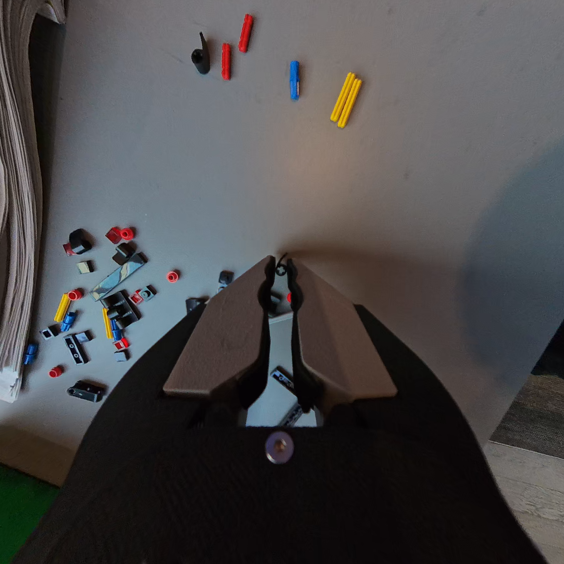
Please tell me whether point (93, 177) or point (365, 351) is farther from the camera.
point (93, 177)
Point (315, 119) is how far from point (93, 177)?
14.0 centimetres
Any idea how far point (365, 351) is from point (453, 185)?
13.0 centimetres
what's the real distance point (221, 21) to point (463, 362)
26.1 centimetres
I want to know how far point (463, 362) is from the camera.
17.2 centimetres
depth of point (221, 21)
12.6 centimetres
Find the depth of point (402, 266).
15.6 centimetres
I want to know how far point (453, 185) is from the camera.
14.3 centimetres
